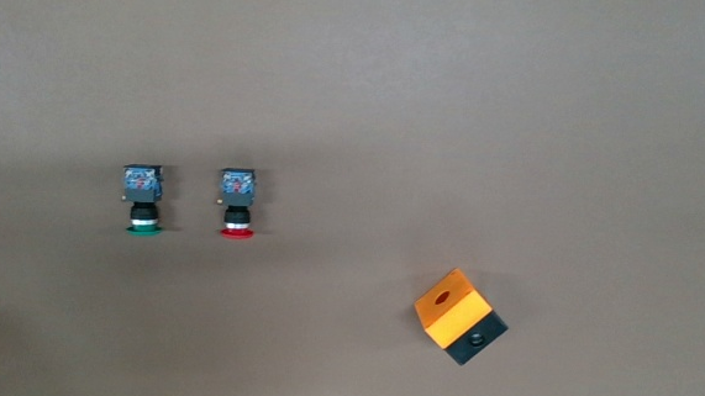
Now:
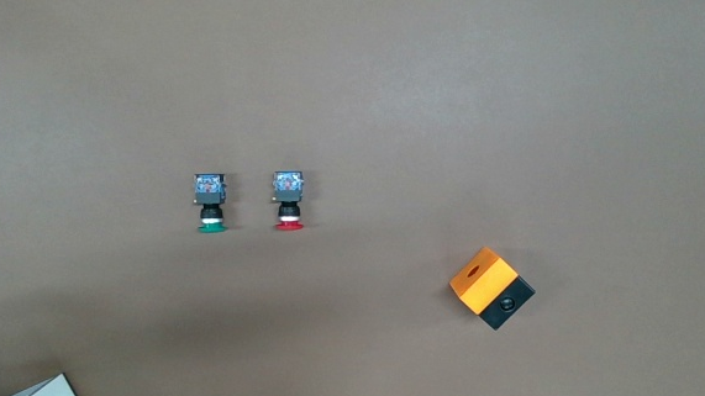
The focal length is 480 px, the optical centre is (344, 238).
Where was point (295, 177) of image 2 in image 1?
[246, 177]
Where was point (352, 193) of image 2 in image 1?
[312, 199]
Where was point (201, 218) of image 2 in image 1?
[131, 219]
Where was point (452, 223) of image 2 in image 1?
[423, 240]
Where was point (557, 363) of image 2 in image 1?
[520, 391]
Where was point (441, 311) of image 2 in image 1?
[403, 333]
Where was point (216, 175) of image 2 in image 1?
[150, 168]
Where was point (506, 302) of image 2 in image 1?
[476, 337]
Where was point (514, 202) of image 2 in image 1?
[493, 222]
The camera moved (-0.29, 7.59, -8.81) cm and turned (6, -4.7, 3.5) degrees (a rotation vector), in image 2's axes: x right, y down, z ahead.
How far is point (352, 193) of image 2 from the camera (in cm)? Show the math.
Same point in image 1: (312, 199)
Lens distortion: small
Corrected for the turn = (312, 199) rotated by (-6, 4.7, -3.5) degrees = (351, 250)
Shift in y = 250 - 193 = 57 px
Pixels from centre = 250 - 238 = 12 px
Depth = (focal length * move down - pixels from centre * move ahead) / shift = (480 * 7.59 - 12 * (-8.81)) / 57 = (3643.2 - (-105.72)) / 57 = 3748.92 / 57 = 65.8 cm
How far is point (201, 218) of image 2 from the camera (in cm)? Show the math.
Same point in image 1: (131, 219)
Lens distortion: small
Corrected for the turn = (131, 219) rotated by (-6, 4.7, -3.5) degrees = (177, 281)
Shift in y = 281 - 218 = 63 px
Pixels from centre = 281 - 238 = 43 px
Depth = (focal length * move down - pixels from centre * move ahead) / shift = (480 * 7.59 - 43 * (-8.81)) / 63 = (3643.2 - (-378.83)) / 63 = 4022.03 / 63 = 63.8 cm
